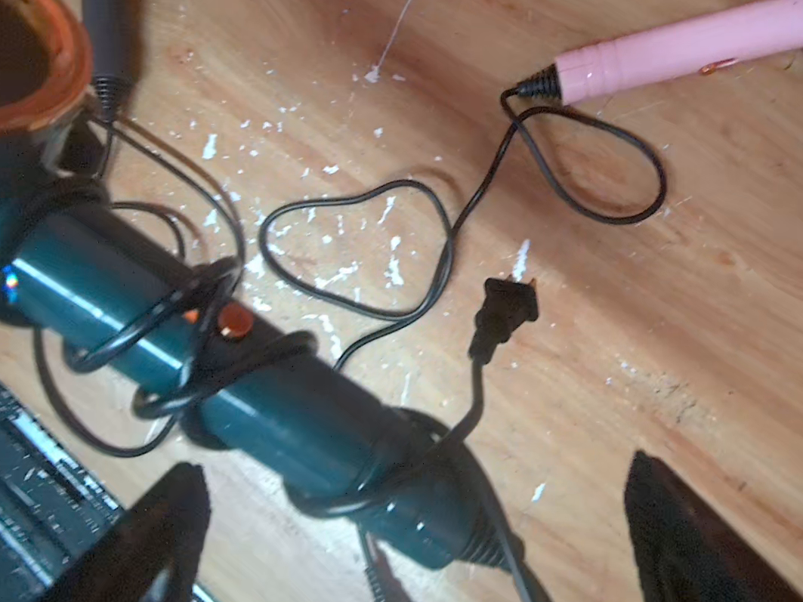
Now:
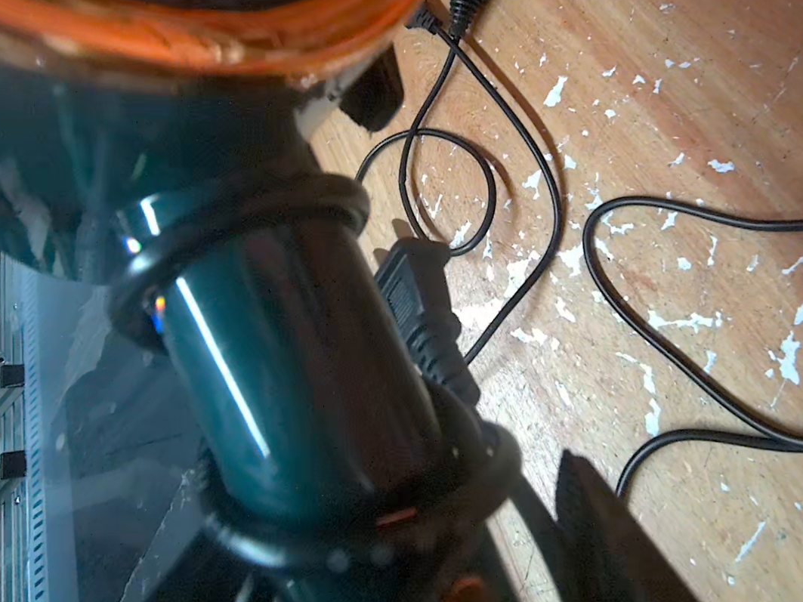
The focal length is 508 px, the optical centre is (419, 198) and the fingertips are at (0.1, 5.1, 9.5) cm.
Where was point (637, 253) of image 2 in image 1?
[297, 244]
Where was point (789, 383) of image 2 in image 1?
[398, 286]
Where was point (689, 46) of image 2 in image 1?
[292, 96]
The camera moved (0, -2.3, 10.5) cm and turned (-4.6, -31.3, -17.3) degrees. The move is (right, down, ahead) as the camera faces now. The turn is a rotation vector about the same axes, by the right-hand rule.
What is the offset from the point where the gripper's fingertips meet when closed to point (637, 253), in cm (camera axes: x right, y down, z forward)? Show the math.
Match in image 1: (297, 244)
Lens distortion: small
With the camera's turn undone = (297, 244) rotated by (4.6, 31.3, 17.3) degrees = (576, 207)
Parallax in x = 576 − 637 = -61 px
Pixels from centre = 576 − 419 = 157 px
Depth = (focal length × move right − pixels from centre × move ahead) / parallax = (508 × 0 − 157 × 10.5) / (-61) = (0 − 1648.5) / (-61) = -1648.5 / (-61) = 27.0 cm
Right of the camera ≈ 11.6 cm
Down from the camera ≈ 2.7 cm
Offset = (right, down, depth) − fingertips = (11.6, 2.7, 27.0) − (0.1, 5.1, 9.5) = (11.5, -2.4, 17.5) cm
Would closing now pinch that exact spot? no
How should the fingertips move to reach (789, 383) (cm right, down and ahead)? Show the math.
Match in image 1: (398, 286)
Lens distortion: small
With the camera's turn undone = (398, 286) rotated by (4.6, 31.3, 17.3) degrees = (670, 287)
Parallax in x = 670 − 789 = -119 px
Pixels from centre = 670 − 419 = 251 px
Depth = (focal length × move right − pixels from centre × move ahead) / parallax = (508 × 0 − 251 × 10.5) / (-119) = (0 − 2635.5) / (-119) = -2635.5 / (-119) = 22.1 cm
Right of the camera ≈ 16.1 cm
Down from the camera ≈ 7.5 cm
Offset = (right, down, depth) − fingertips = (16.1, 7.5, 22.1) − (0.1, 5.1, 9.5) = (16.0, 2.4, 12.6) cm
Would closing now pinch that exact spot? no
